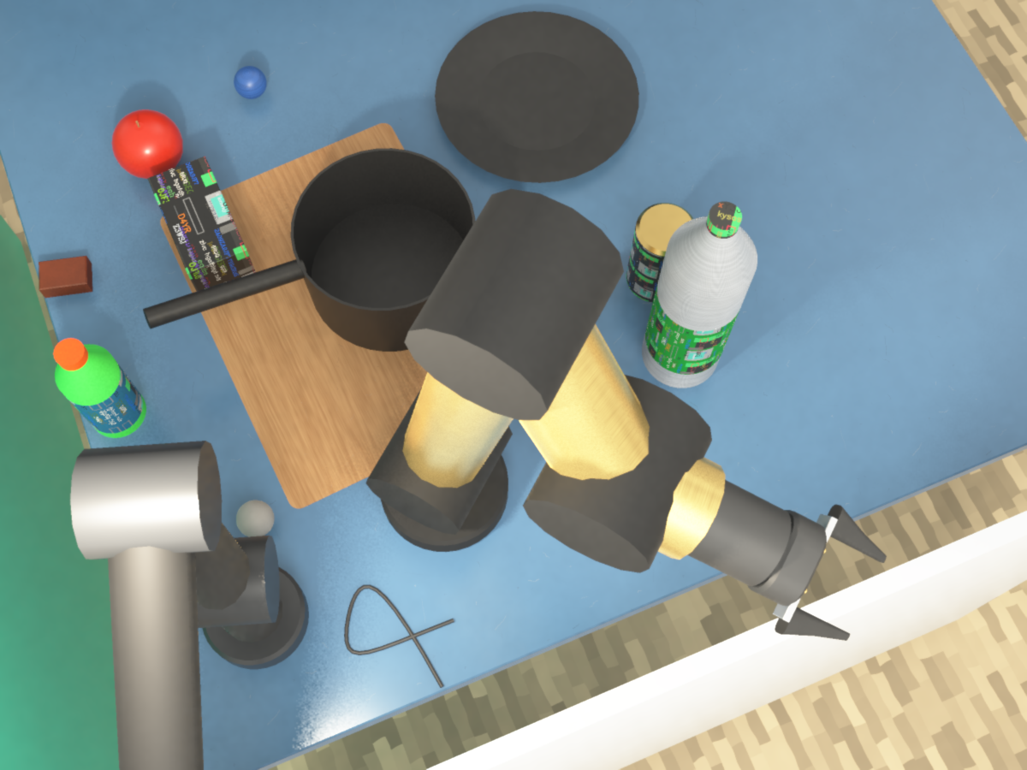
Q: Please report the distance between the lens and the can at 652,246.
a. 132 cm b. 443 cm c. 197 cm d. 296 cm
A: a
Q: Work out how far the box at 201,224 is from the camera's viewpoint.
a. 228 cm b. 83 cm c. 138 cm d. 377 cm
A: c
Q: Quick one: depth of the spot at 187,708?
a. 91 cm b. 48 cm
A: a
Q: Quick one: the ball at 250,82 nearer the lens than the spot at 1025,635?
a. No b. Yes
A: b
